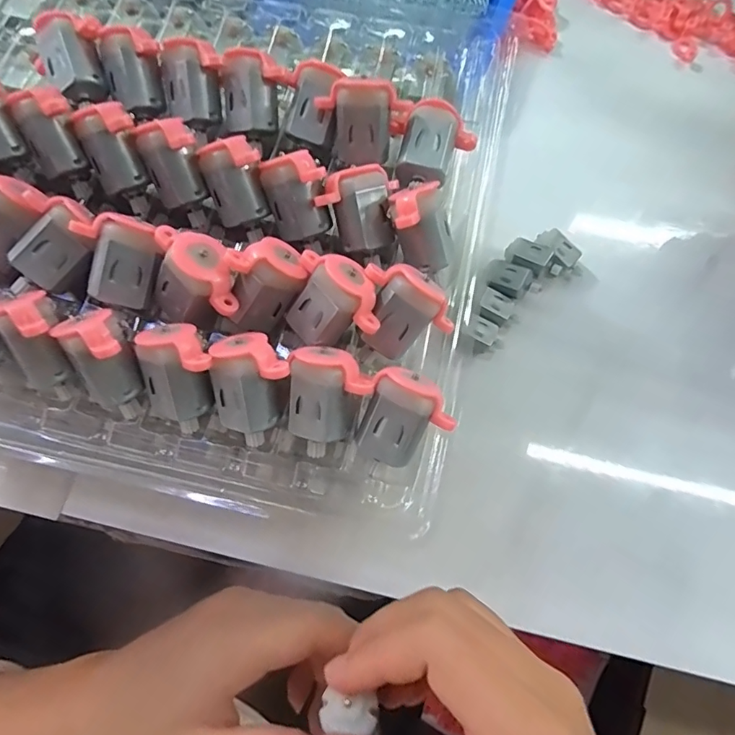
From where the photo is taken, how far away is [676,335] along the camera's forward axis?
0.960 feet

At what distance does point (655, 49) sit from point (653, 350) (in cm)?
25.4

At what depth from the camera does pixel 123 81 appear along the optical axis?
0.578 ft

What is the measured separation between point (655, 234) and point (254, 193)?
287mm

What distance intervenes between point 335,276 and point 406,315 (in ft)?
0.084

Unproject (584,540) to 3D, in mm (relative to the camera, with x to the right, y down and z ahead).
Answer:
(121, 96, 266)

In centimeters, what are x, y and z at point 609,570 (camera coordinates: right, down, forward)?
(13.3, 11.1, 26.2)

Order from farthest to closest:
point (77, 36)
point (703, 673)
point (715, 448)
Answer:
point (715, 448), point (703, 673), point (77, 36)

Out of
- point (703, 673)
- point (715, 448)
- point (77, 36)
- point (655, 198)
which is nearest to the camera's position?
point (77, 36)

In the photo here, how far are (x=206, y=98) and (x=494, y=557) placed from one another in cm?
26.0

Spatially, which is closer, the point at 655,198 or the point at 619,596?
the point at 619,596

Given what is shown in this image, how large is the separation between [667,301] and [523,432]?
0.418 ft

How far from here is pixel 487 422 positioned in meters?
0.284

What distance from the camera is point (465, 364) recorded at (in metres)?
0.289

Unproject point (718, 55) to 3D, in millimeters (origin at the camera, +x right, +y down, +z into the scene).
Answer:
(273, -242, 371)

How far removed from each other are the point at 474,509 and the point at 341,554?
8.0 centimetres

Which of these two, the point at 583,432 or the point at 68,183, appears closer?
the point at 68,183

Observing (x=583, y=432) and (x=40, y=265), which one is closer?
(x=40, y=265)

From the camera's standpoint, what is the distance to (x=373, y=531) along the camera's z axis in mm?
267

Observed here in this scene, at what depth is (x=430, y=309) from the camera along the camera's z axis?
0.499 feet

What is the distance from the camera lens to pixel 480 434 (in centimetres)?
28.2

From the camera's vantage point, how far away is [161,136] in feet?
0.513

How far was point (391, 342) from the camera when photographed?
0.155m
